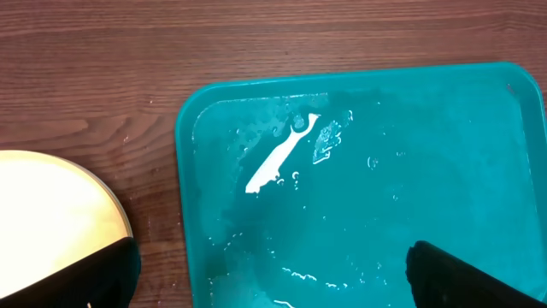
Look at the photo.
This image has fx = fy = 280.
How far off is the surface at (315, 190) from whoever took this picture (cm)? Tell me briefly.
Somewhere near 29.0 centimetres.
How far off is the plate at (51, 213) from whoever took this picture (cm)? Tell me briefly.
Somewhere near 24.9 centimetres.
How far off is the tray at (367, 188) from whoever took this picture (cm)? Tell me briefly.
Somewhere near 29.8 centimetres.
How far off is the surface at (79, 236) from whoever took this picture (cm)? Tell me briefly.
Somewhere near 25.1 centimetres.
